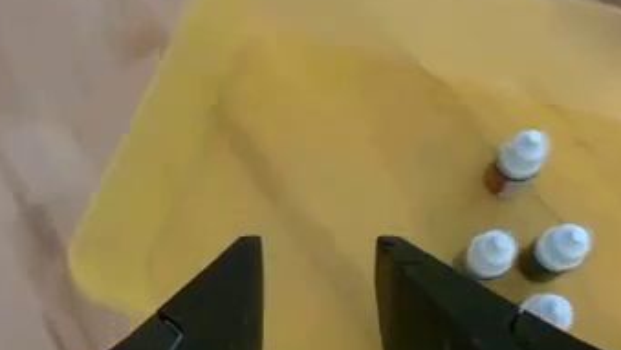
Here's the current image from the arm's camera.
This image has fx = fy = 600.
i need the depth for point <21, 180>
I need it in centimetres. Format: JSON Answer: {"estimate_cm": 30.2}
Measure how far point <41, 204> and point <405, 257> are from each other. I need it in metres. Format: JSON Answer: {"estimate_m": 0.252}
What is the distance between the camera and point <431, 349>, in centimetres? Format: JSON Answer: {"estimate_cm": 8.1}
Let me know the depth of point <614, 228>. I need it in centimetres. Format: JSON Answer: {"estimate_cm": 29.3}
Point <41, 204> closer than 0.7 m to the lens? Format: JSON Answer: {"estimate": true}
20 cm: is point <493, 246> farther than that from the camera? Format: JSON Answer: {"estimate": true}
